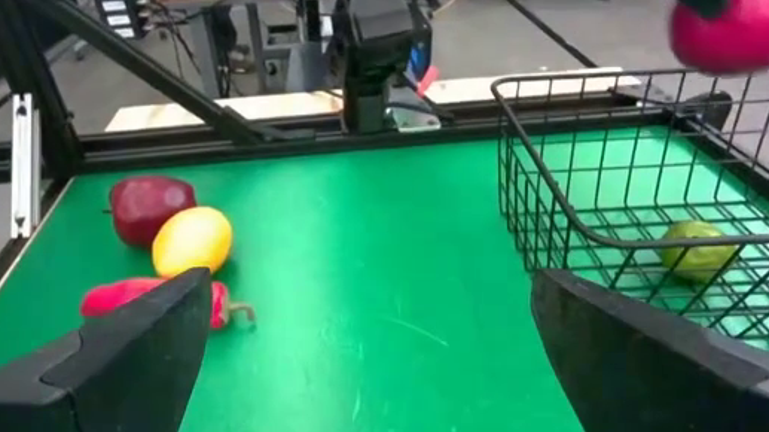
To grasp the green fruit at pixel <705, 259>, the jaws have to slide right.
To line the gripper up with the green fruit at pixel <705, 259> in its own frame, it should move 25 cm right and 10 cm down.
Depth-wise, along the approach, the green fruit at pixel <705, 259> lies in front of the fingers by 21 cm.
